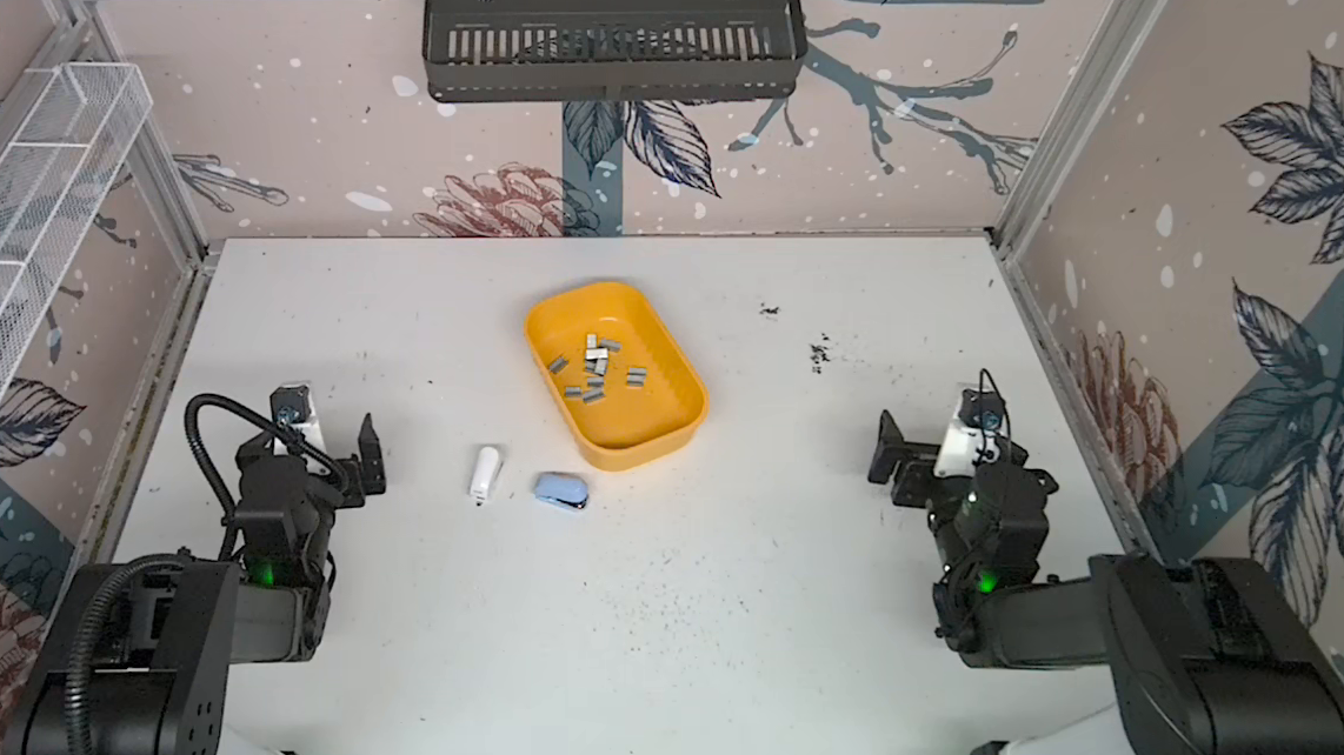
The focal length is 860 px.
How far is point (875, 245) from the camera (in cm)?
124.5
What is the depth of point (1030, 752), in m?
0.64
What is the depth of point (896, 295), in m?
1.18
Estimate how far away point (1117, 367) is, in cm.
103.0
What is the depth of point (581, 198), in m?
1.23
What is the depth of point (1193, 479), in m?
0.91
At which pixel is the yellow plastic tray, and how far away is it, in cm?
(625, 388), 107.8 cm
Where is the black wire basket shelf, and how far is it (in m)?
(516, 44), 1.081 m
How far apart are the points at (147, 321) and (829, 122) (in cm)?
96.6
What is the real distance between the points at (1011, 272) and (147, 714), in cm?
122.4
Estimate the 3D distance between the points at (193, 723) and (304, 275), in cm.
82.4
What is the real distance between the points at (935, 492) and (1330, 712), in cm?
37.8
